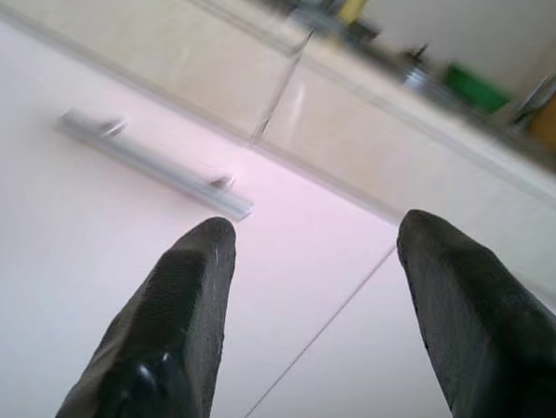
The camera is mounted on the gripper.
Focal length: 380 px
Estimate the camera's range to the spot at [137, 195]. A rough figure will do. 312 mm.
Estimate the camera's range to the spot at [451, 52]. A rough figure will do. 793 mm.
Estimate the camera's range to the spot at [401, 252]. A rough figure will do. 105 mm.
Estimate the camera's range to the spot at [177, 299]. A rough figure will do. 63 mm.
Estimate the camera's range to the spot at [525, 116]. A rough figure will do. 770 mm.
